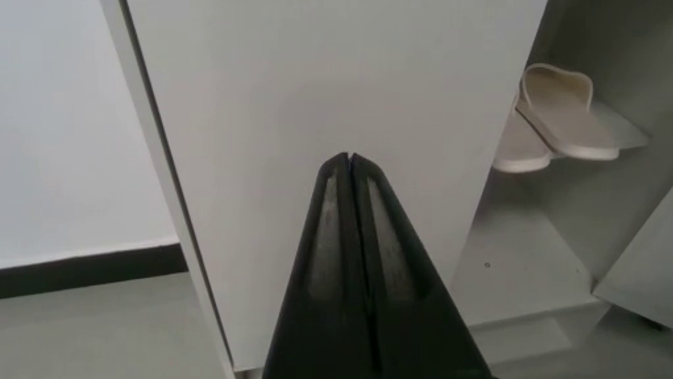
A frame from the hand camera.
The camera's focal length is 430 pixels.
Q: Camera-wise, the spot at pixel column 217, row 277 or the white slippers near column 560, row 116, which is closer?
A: It's the spot at pixel column 217, row 277.
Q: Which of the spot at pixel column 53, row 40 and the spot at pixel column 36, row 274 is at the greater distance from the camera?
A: That's the spot at pixel column 36, row 274.
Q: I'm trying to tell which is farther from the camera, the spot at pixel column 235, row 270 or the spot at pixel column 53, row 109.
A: The spot at pixel column 53, row 109 is the more distant one.
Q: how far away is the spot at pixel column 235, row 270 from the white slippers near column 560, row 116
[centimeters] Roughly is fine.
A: Approximately 38 centimeters.
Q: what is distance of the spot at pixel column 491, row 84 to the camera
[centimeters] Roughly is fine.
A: Close to 29 centimeters.
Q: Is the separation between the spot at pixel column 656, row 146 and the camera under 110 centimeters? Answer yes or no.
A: Yes.
